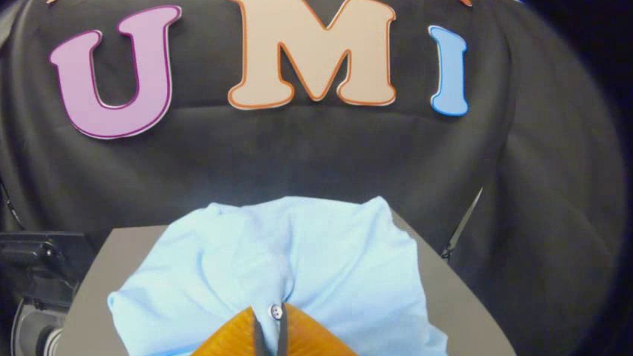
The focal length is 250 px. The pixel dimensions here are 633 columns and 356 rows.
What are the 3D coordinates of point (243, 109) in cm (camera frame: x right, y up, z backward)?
(-12.4, 14.2, -40.8)

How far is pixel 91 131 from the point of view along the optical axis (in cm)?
32.6

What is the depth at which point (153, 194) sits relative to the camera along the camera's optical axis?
43.6 cm

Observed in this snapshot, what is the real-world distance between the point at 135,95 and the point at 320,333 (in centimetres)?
47.6

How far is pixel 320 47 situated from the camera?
383mm

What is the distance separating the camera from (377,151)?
540 millimetres

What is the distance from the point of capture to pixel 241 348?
0.08m

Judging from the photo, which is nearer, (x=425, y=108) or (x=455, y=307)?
(x=455, y=307)

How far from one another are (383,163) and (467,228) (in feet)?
2.29

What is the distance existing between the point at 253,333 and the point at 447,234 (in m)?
0.92

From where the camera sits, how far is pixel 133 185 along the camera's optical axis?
413mm

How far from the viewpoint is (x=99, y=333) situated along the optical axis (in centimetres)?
9.1

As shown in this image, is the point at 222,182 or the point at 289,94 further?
the point at 222,182

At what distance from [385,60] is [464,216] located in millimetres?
702

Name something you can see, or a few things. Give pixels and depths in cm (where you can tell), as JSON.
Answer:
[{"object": "light-blue shirt", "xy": [312, 268]}, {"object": "dark washing machine", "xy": [40, 291]}, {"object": "grey table", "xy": [88, 321], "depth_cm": 9.5}]

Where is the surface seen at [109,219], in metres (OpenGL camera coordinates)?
(-0.490, -0.098, -0.426)

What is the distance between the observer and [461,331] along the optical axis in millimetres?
133

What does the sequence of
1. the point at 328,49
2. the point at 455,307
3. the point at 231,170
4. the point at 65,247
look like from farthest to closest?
the point at 231,170
the point at 328,49
the point at 65,247
the point at 455,307
